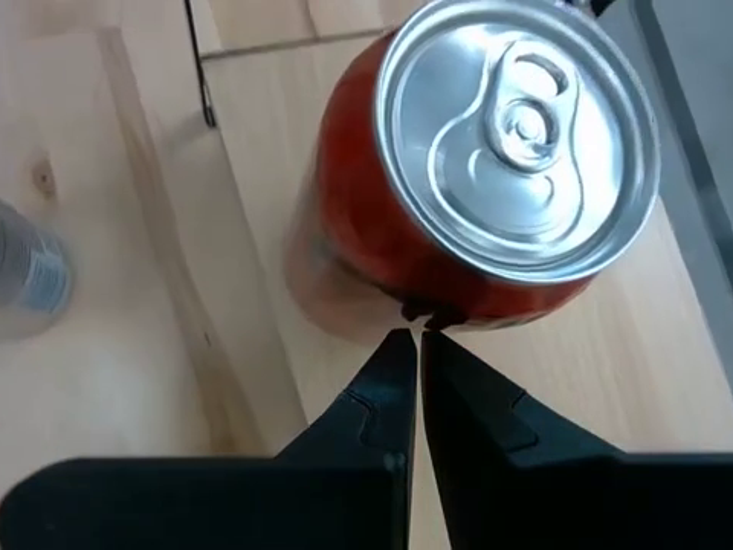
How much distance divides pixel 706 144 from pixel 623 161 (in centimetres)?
160.5

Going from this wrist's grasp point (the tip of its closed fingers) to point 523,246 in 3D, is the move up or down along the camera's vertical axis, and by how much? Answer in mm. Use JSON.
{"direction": "up", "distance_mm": 24}

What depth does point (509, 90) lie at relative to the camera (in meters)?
0.099

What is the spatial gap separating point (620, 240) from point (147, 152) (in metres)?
0.209

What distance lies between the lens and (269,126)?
20.1 cm

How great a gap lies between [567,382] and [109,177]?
0.736ft

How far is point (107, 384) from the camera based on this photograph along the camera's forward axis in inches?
8.42

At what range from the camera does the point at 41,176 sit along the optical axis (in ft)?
0.723

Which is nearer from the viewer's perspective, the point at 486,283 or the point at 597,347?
the point at 486,283

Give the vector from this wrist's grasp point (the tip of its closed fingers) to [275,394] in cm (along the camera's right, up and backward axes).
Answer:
(-5.5, -3.7, -12.0)

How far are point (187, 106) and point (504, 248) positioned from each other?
0.199 metres

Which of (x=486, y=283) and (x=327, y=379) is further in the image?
(x=327, y=379)

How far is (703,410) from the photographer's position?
8.95 inches

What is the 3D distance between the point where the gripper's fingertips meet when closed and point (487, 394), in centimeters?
3.6

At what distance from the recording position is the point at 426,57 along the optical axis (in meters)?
0.096

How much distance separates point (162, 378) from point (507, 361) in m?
0.150

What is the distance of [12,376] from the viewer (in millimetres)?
207

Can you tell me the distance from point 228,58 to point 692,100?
1606mm

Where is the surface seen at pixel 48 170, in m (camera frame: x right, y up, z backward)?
(-0.141, 0.046, -0.221)

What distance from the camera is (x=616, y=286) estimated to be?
227mm

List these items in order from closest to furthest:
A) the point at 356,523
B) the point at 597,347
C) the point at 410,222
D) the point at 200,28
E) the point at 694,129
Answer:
the point at 356,523, the point at 410,222, the point at 597,347, the point at 200,28, the point at 694,129

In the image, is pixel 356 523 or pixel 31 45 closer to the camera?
pixel 356 523

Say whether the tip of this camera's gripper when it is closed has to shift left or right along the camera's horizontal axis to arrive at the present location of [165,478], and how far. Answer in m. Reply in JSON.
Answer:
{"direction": "left", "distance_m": 0.028}

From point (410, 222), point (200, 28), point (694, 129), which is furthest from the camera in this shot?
point (694, 129)

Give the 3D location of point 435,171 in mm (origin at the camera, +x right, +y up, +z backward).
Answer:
(13, 20, -94)

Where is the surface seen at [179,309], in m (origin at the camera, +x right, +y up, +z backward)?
(-0.084, -0.015, -0.225)

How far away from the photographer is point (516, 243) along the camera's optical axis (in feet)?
0.314
